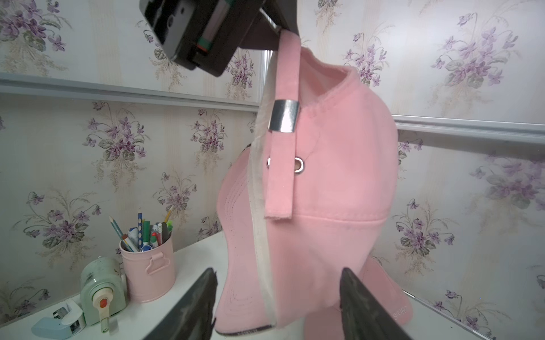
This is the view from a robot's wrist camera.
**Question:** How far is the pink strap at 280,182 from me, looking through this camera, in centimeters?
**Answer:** 12.4 centimeters.

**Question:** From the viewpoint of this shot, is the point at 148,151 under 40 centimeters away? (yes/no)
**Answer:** No.

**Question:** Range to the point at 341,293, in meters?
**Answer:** 0.095 meters.

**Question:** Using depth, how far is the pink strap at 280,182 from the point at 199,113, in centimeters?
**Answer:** 53.2 centimeters.

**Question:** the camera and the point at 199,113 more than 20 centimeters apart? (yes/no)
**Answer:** Yes.

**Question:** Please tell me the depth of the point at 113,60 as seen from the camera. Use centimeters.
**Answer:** 41.2 centimeters.

